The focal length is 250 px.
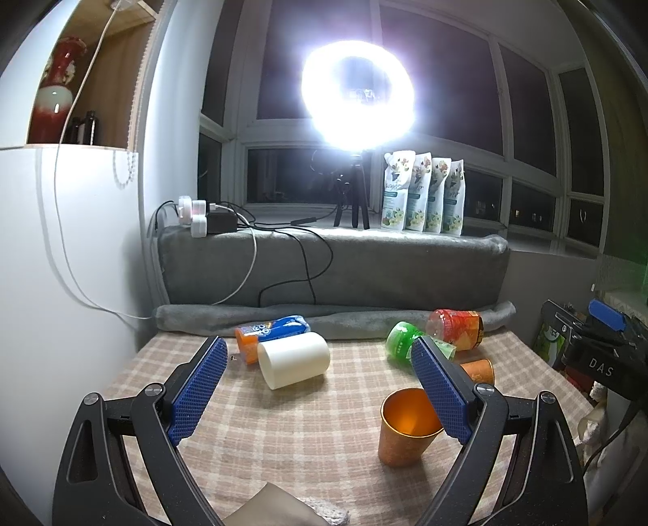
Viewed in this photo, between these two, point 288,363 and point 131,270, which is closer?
point 288,363

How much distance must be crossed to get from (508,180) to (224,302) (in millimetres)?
1679

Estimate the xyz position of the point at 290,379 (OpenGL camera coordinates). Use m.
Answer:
(-0.042, -0.158, -0.333)

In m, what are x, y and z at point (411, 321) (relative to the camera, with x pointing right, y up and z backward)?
(0.188, -0.107, -0.479)

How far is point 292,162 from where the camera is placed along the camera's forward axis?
1179 millimetres

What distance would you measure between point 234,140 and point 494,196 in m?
1.55

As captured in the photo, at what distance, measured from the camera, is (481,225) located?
1.28 metres

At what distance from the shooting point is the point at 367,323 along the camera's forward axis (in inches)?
18.86

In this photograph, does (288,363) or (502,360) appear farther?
(502,360)

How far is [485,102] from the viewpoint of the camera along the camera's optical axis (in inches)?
41.32

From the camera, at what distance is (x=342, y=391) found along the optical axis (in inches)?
13.69

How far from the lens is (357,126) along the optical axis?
1.668ft

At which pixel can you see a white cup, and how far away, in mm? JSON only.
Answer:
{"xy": [293, 359], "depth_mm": 334}

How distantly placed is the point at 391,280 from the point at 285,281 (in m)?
0.22

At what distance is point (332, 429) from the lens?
0.28m

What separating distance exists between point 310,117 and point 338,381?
3.827 feet

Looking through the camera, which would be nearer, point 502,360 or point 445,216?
point 502,360

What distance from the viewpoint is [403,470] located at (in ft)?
0.68
